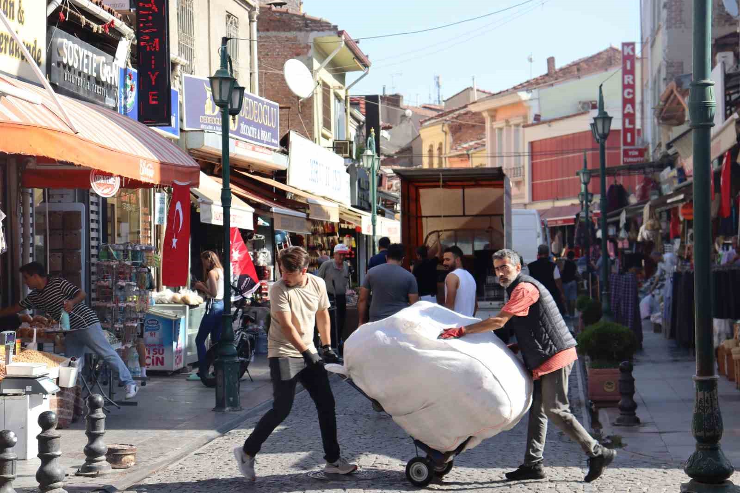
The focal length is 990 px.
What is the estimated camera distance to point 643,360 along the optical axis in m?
15.6

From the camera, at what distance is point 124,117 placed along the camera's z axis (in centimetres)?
1320

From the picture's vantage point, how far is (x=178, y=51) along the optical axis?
1928cm

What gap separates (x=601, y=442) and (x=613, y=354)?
2.60 metres

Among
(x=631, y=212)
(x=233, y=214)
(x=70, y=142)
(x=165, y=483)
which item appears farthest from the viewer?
(x=631, y=212)

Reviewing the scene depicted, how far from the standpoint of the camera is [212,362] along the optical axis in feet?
42.4

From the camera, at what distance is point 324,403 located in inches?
300

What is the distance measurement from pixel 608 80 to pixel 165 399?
156 feet

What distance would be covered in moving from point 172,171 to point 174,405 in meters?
2.81

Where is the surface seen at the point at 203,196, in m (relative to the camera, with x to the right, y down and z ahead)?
(-2.61, -0.79, 15.58)

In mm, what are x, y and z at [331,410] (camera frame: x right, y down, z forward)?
(-296, 1261, 7609)

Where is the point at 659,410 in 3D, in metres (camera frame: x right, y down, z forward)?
(3.19, 1.81, 10.94)

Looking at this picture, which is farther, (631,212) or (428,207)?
(631,212)

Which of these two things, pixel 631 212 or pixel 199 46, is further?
pixel 631 212

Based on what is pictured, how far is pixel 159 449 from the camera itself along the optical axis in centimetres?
888

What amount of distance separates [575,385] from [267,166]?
10922 mm

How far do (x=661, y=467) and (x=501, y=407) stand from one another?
2075mm

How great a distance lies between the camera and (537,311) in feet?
24.1

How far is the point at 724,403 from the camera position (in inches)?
435

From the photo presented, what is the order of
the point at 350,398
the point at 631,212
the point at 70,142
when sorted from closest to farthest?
the point at 70,142 → the point at 350,398 → the point at 631,212

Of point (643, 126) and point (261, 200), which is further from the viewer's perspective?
point (643, 126)

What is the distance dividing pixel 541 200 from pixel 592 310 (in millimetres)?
37489

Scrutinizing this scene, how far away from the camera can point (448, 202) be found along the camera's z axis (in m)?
20.0
